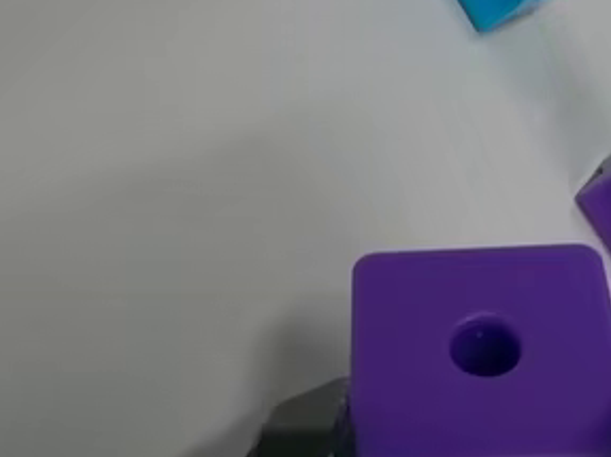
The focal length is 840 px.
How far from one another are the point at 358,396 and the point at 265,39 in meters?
0.07

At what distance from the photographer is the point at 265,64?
0.14m

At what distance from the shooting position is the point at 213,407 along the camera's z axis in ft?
0.34

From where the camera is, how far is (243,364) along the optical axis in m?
0.11

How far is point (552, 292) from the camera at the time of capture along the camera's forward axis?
0.09 metres

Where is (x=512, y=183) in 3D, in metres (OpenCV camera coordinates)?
(0.042, -0.009, 0.169)

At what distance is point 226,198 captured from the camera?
0.395 ft

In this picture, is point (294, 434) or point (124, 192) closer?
point (294, 434)

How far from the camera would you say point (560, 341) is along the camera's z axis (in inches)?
3.42

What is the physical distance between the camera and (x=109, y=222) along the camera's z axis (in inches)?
4.25

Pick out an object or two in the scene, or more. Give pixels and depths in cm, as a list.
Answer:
- purple cube (484, 404): 8.3 cm

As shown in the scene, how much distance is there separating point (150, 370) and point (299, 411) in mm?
25

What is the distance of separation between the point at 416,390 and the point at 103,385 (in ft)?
0.12

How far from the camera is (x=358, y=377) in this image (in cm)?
8.7

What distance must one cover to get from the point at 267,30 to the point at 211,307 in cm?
5.2

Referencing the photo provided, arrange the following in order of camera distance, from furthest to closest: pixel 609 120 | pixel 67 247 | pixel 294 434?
pixel 609 120 → pixel 67 247 → pixel 294 434

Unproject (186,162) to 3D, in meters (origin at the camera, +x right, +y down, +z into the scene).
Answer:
(-0.016, -0.009, 0.119)

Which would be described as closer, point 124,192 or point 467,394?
point 467,394
